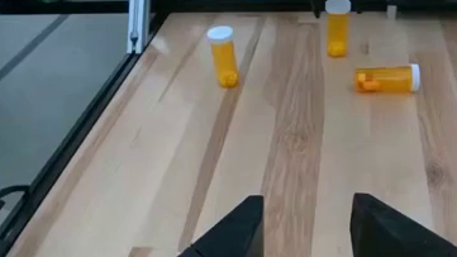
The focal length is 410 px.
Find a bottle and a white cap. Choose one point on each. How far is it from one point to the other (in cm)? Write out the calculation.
Bottle: pixel (375, 79), depth ≈ 41.5 cm
White cap: pixel (338, 5), depth ≈ 44.5 cm
Offset across the image ≈ 9.0 cm
Depth offset = 44.5 - 41.5 = 3.0 cm
Straight-line distance = sqrt(offset across the image^2 + depth offset^2) = sqrt(9.0^2 + 3.0^2) = 9.5 cm
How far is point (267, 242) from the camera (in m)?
0.305
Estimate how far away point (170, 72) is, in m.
0.486
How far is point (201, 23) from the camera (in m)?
0.570
